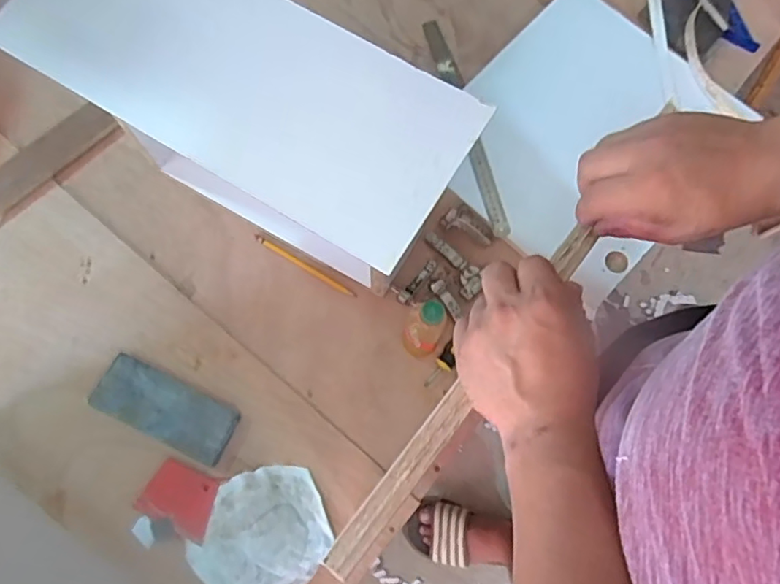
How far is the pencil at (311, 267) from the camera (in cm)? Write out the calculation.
Edges: (256, 236), (355, 296)
Physical size across the view ≈ 17.7 cm
Size in the image = √((355 − 256)² + (296 − 236)²) = 116 px
Focal length ≈ 580 px
Depth = focal length × physical size / size in the image = 580 × 17.7 / 116 = 88.5 cm
